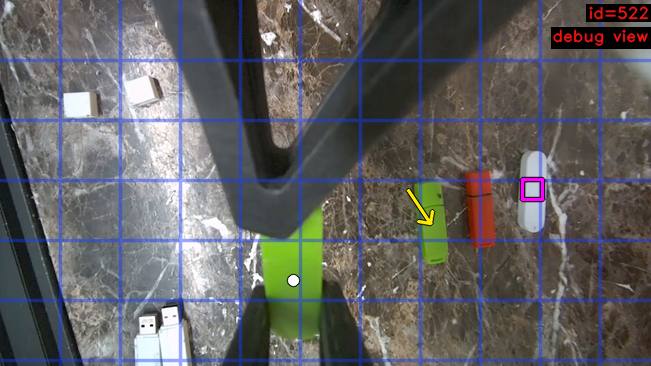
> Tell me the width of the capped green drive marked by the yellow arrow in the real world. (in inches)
Probably around 0.9 inches.
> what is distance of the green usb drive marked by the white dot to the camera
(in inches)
Approximately 3.3 inches.
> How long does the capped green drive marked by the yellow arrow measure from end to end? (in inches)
It's 2.4 inches long.
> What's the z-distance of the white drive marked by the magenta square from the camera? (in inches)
It's about 8.2 inches away.
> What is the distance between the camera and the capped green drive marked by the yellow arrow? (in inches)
The depth is 8.0 inches.
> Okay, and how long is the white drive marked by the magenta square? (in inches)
I'd say 2.4 inches.
